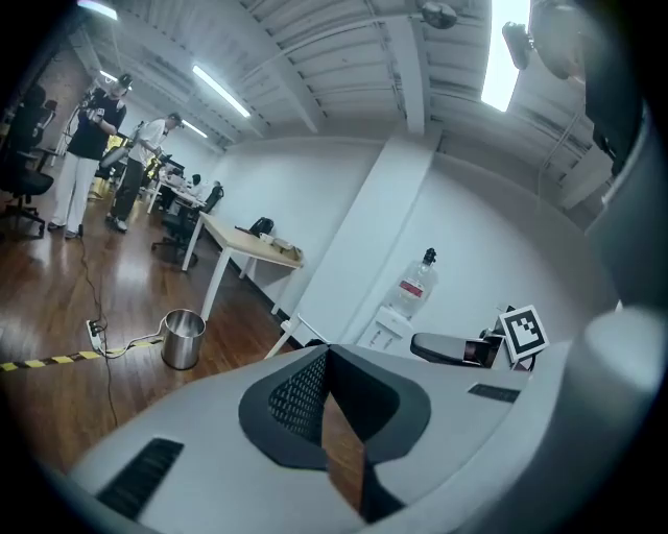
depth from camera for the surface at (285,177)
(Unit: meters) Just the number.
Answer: 2.39
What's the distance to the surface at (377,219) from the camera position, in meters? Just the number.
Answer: 1.39
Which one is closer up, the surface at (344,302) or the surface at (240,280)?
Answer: surface at (344,302)
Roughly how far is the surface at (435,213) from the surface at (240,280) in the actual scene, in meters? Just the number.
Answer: 2.72
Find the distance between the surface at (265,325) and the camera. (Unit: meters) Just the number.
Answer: 1.59
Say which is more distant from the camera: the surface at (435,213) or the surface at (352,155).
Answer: surface at (352,155)
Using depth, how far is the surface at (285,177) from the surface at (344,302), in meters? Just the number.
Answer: 2.23
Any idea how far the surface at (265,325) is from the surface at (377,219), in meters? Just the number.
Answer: 1.59
